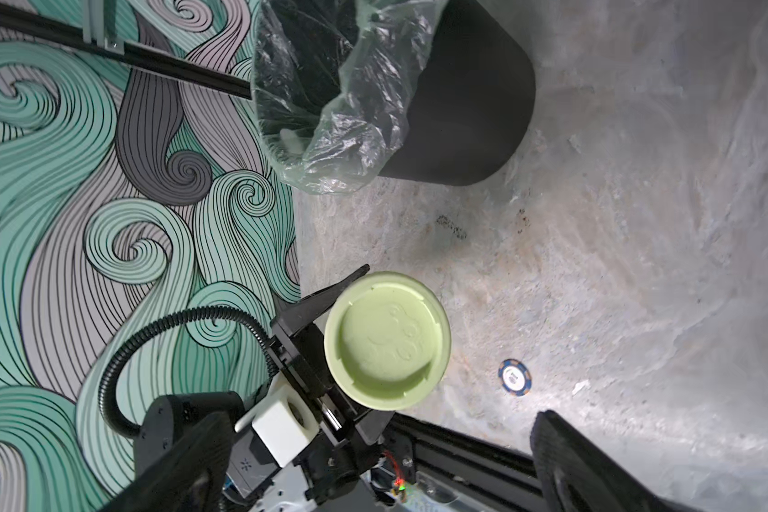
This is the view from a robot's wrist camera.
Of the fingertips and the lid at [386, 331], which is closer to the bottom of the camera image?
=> The fingertips.
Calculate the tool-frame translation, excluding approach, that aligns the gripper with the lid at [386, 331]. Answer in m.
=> 0.006 m to the right; 0.038 m down.
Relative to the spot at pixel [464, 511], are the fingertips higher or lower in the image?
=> Higher.
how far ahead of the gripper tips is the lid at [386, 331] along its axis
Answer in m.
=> 0.088 m.
